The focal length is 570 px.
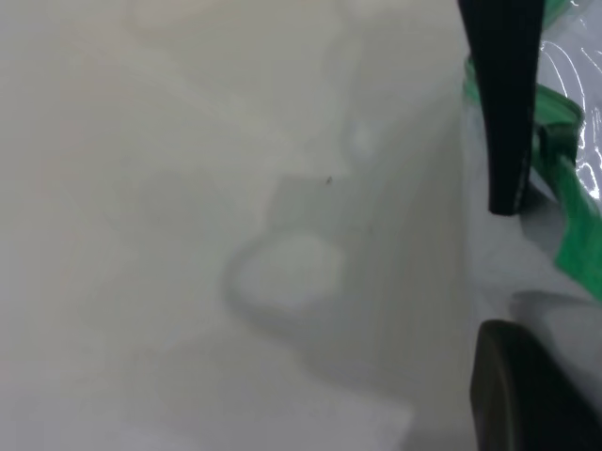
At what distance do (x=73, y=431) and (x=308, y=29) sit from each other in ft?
0.756

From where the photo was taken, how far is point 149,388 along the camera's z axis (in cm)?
23.1

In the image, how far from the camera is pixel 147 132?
29.3 centimetres

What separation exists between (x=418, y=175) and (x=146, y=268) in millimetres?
131

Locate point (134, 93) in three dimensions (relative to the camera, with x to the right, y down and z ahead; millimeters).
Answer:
(-91, -74, 307)

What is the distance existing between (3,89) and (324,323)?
0.222m

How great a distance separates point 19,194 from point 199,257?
9.9cm

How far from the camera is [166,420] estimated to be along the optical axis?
0.735ft

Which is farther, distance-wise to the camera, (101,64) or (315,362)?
(101,64)

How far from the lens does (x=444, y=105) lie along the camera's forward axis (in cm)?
28.7

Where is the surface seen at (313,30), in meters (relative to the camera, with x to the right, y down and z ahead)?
(0.003, -0.111, 0.319)

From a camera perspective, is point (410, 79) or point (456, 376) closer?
point (456, 376)

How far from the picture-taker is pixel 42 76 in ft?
1.044

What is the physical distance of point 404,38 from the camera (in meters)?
0.310

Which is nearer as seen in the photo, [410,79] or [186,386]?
[186,386]

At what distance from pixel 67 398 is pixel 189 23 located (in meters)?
0.211

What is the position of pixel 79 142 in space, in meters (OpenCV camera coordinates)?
(-0.115, -0.046, 0.294)

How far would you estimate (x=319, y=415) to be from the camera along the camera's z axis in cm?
22.0

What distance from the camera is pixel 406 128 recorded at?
0.925 feet

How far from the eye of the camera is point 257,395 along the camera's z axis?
0.226m
